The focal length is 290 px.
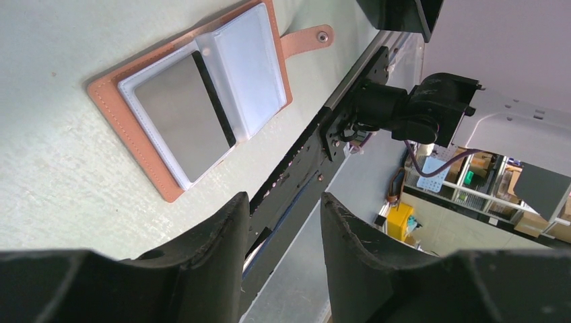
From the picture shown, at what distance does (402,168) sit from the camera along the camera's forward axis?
835 millimetres

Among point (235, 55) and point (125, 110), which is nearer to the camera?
point (125, 110)

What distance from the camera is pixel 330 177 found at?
45.3cm

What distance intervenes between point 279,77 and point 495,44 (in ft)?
1.73

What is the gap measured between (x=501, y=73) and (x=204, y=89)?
2.119 ft

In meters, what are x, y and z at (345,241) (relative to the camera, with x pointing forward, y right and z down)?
(0.083, 0.017, 0.023)

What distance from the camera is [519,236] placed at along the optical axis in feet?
12.21

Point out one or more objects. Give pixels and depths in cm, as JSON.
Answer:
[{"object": "dark grey card", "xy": [178, 121], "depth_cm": 20.1}]

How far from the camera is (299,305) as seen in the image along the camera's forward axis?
1.768 ft

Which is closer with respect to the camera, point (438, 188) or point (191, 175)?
point (191, 175)

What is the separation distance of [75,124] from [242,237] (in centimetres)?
11.9

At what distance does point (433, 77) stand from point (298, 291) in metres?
0.41

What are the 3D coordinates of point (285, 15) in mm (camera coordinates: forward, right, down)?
(265, -2, -135)

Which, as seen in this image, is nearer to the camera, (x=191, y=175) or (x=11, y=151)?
(x=11, y=151)

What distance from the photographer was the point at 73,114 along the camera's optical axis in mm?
157

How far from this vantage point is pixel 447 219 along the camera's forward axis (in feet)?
13.74

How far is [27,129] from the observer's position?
0.470ft

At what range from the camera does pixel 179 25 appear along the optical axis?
189 mm
